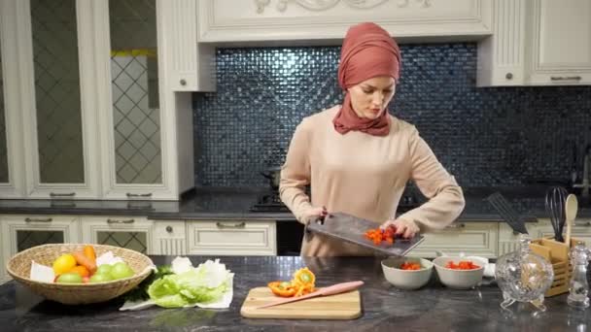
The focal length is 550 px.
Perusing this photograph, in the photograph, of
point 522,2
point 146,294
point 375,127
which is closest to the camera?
point 146,294

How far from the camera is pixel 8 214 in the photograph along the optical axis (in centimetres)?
299

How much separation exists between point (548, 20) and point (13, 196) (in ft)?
10.1

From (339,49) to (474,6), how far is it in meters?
0.82

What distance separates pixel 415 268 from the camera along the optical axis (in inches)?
60.0

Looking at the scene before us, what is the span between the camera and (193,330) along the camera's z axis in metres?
1.25

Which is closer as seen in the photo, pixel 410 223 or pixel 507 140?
pixel 410 223

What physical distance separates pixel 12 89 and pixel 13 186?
1.81ft

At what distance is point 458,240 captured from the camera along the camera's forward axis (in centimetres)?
275

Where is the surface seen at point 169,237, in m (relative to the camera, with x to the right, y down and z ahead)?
(-0.65, 0.37, 2.85)

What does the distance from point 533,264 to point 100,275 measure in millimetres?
1068

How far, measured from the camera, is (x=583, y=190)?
10.2 feet

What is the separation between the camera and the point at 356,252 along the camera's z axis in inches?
75.9

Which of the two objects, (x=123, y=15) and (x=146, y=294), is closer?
(x=146, y=294)

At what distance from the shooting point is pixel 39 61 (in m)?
3.11

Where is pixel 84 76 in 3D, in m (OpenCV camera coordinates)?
(-1.17, -0.50, 3.06)

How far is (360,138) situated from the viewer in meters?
1.91

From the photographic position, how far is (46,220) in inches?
116

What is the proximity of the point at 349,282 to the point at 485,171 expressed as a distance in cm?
210

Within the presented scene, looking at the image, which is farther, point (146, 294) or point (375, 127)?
point (375, 127)

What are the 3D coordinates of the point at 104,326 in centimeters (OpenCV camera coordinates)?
(-44, 37, 128)

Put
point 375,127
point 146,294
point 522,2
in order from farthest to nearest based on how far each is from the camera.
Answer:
1. point 522,2
2. point 375,127
3. point 146,294

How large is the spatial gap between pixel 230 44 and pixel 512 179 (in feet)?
6.07
